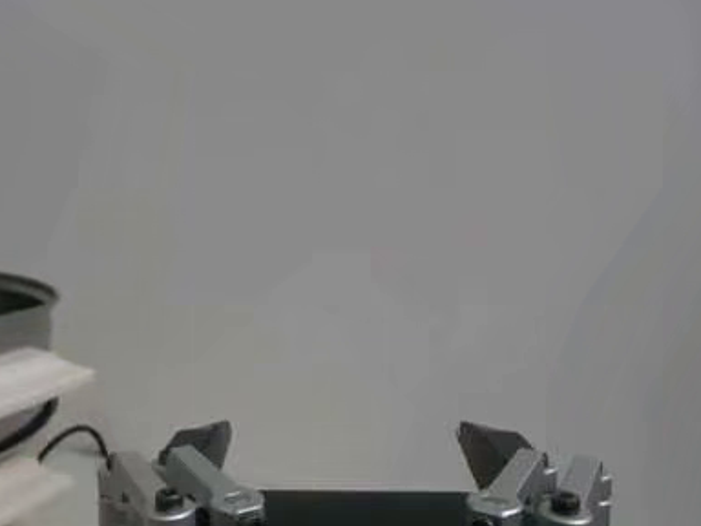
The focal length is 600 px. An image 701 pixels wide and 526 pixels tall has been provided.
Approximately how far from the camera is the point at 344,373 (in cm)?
58.3

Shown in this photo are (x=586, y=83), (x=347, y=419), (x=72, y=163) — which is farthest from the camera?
(x=72, y=163)

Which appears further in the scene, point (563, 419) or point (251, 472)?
point (251, 472)

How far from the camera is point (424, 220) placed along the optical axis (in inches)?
21.99

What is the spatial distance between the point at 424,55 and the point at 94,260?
40.1cm

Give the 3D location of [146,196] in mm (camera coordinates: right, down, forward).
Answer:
(-215, -70, 624)

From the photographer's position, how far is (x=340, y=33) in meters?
0.575

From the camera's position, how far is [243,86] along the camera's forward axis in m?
0.599

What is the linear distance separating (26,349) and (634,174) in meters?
0.479

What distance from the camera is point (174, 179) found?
61.7 cm

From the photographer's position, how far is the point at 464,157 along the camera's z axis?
549 millimetres

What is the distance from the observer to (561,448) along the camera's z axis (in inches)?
21.45

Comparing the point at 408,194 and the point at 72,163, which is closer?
the point at 408,194

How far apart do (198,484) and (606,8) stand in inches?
20.53

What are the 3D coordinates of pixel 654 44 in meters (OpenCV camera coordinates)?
(0.250, -0.179, 0.513)

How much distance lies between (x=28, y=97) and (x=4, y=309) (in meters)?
0.319

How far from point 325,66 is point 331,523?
49.8cm

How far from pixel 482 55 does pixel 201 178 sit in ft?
0.963

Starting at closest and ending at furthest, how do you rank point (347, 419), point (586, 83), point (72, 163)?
point (586, 83), point (347, 419), point (72, 163)

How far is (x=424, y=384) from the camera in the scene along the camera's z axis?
567 millimetres

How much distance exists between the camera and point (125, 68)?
0.624 meters

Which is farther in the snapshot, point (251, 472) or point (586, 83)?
point (251, 472)

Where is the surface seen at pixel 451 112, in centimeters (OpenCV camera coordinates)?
(9.0, -13.5, 54.9)
